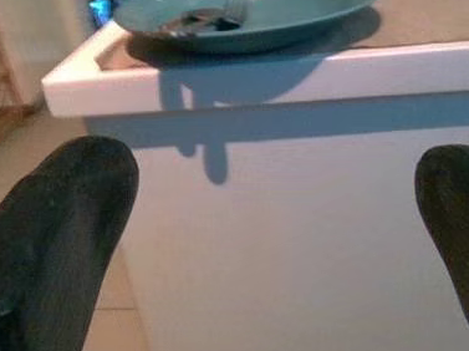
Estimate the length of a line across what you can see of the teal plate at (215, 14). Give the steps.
Real size ≈ 21.5 cm
Edges: (116, 24), (375, 0)
Apparent size = √((375 − 116)² + (24 − 0)²) = 260 px
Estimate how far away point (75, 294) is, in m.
0.075
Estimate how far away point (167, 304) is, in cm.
46.7
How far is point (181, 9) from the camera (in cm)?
46.4
